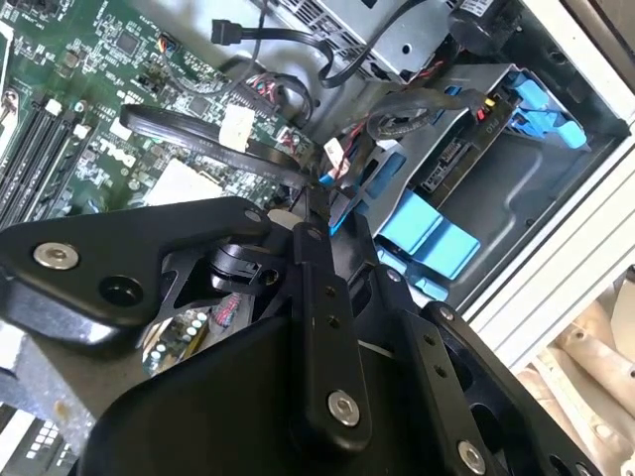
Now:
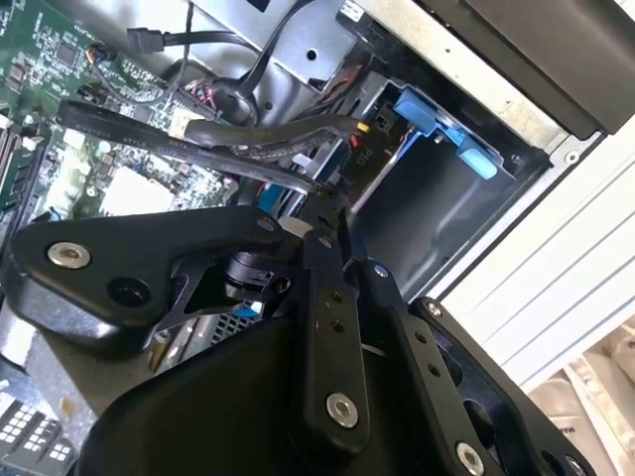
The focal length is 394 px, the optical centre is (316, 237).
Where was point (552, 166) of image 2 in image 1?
[630, 134]
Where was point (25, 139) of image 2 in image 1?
[77, 127]
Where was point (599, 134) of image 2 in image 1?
out of view
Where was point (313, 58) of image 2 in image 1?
[406, 51]
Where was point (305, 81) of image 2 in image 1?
[396, 72]
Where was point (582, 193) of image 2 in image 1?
hidden
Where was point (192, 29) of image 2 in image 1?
[264, 25]
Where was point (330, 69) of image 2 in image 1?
[421, 63]
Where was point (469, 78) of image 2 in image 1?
[585, 61]
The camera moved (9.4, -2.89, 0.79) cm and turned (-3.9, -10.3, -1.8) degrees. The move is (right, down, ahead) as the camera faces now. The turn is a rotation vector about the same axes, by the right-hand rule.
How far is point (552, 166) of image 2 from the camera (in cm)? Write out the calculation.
Match in image 1: (630, 134)
Lens distortion: small
With the camera's turn undone = (630, 134) rotated by (3.9, 10.3, 1.8) degrees = (781, 95)
Shift in x = 781 − 552 = 229 px
Pixels from centre = 781 − 316 = 465 px
Depth = (focal length × move right − pixels from centre × move ahead) ÷ shift = (394 × 9.4 − 465 × 0.79) ÷ 229 = (3703.6 − 367.35) ÷ 229 = 3336.25 ÷ 229 = 14.6 cm
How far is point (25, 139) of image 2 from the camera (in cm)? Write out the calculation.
Match in image 1: (77, 127)
Lens distortion: small
With the camera's turn undone = (77, 127) rotated by (3.9, 10.3, 1.8) degrees = (165, 102)
Shift in x = 165 − 25 = 140 px
Pixels from centre = 165 − 316 = -151 px
Depth = (focal length × move right − pixels from centre × move ahead) ÷ shift = (394 × 9.4 − (-151) × 0.79) ÷ 140 = (3703.6 − (-119.29)) ÷ 140 = 3822.89 ÷ 140 = 27.3 cm
